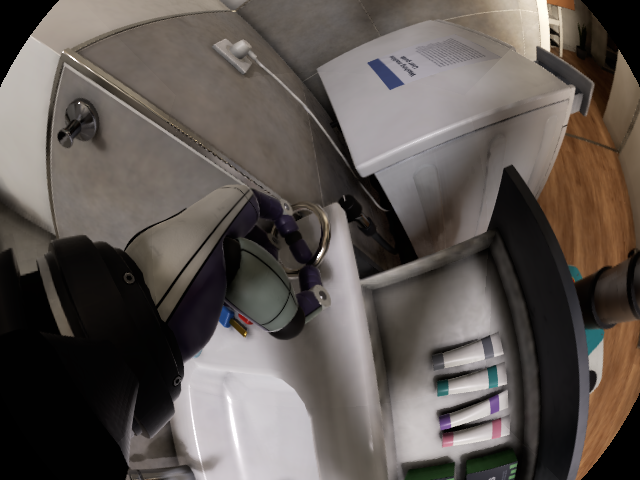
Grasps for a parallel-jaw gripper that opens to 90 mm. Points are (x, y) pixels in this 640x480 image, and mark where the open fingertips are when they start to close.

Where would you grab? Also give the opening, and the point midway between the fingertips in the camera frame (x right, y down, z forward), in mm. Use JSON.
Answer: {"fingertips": [[473, 398], [477, 422]], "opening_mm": 57, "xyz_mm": [288, 317, 229]}

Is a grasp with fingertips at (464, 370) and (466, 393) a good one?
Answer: Yes

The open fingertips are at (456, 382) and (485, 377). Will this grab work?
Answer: No

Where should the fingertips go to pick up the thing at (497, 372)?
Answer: [[472, 394], [475, 365]]

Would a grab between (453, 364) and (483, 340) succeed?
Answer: No

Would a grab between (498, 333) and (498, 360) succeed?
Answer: No

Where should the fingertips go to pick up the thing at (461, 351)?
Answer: [[468, 337], [469, 367]]

